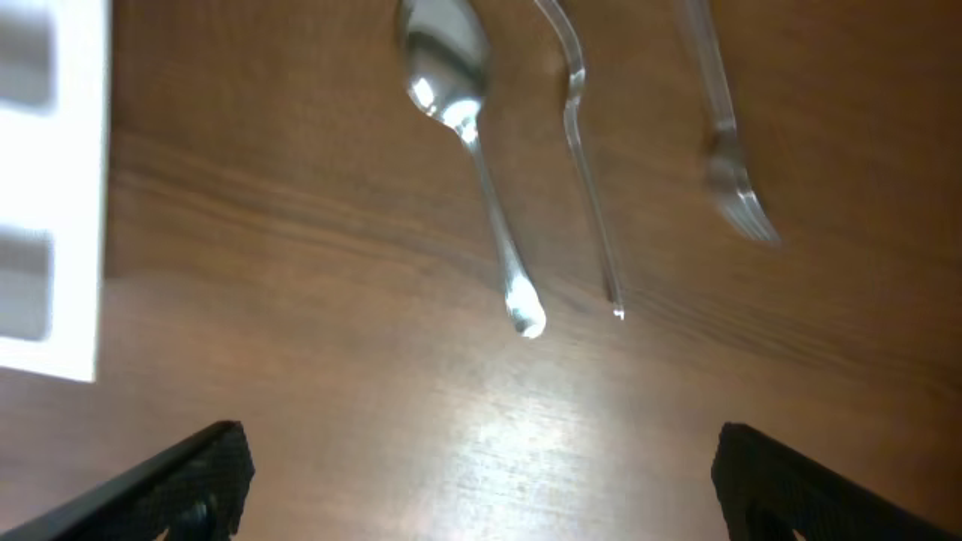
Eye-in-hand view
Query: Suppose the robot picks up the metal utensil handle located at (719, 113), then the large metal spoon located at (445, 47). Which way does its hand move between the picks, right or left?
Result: Left
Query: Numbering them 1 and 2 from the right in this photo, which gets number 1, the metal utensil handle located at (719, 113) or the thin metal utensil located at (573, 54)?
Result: The metal utensil handle
